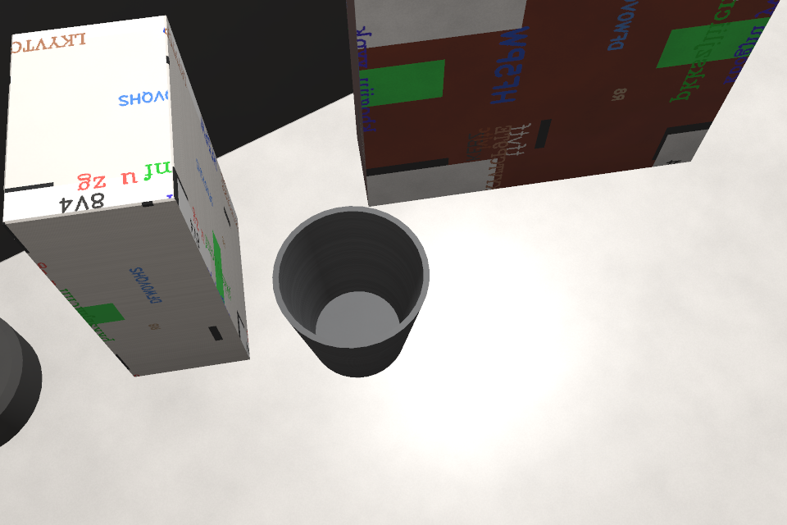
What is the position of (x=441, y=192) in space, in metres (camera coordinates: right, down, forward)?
(0.029, -0.043, 0.517)

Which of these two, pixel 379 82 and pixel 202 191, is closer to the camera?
pixel 202 191

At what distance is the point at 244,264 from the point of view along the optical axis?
0.503 meters

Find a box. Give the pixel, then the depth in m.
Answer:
(125, 194), 0.320 m

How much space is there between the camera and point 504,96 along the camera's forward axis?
440mm

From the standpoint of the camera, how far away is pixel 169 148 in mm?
329

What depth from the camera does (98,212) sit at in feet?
1.044

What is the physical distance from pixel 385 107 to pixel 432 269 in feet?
0.364

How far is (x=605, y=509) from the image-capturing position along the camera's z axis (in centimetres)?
43.9

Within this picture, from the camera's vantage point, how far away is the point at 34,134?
0.332 metres

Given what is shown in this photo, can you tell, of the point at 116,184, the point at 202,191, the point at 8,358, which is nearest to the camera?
the point at 116,184

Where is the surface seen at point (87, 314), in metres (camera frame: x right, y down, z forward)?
(-0.142, 0.024, 0.393)

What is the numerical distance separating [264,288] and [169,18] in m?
0.188

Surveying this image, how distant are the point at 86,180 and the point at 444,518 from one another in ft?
0.805

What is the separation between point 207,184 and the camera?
410 millimetres

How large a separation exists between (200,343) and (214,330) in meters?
0.017

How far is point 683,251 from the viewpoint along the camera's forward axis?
0.505 metres

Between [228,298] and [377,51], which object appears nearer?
[377,51]
